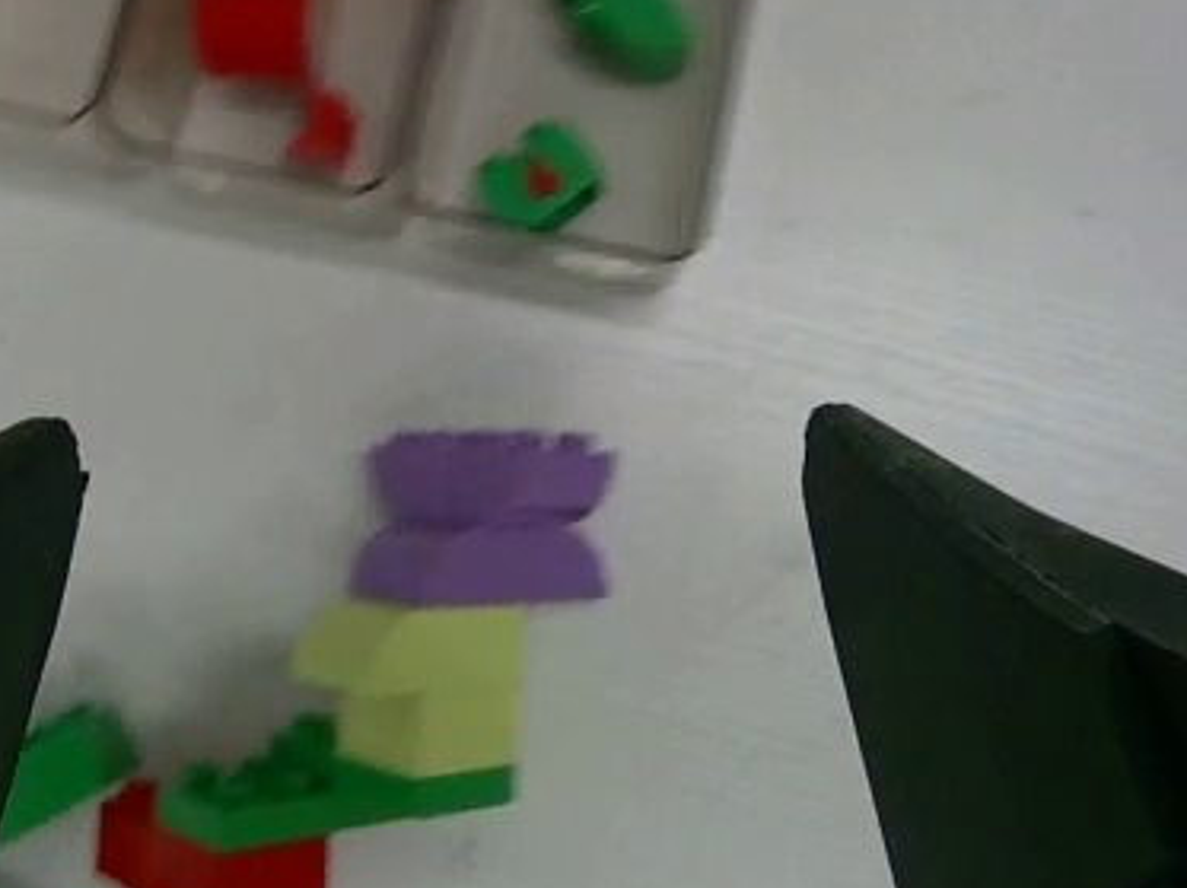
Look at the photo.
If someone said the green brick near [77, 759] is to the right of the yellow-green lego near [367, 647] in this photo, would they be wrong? Yes.
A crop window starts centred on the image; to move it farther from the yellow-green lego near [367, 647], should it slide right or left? Right.
